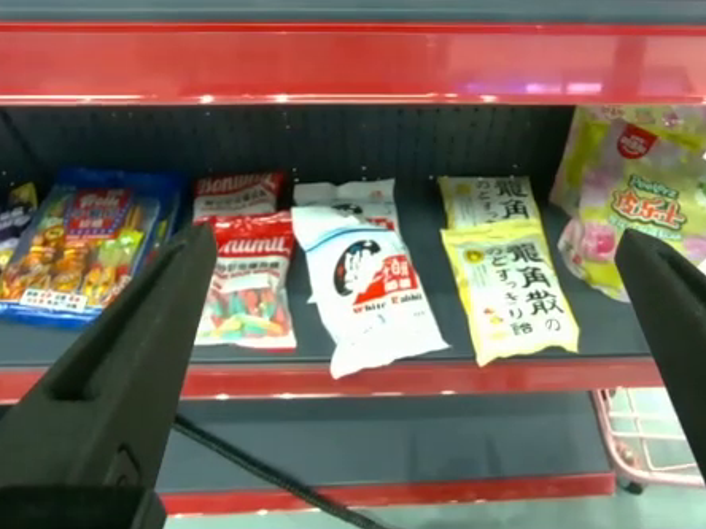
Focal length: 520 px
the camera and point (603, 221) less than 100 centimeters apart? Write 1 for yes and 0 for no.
1

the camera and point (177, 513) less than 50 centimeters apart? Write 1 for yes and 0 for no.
0

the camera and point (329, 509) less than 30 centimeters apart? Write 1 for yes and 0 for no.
0

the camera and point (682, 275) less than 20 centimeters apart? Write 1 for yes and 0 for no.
1

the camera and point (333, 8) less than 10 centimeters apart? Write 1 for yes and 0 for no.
0

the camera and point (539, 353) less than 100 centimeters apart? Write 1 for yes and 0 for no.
1

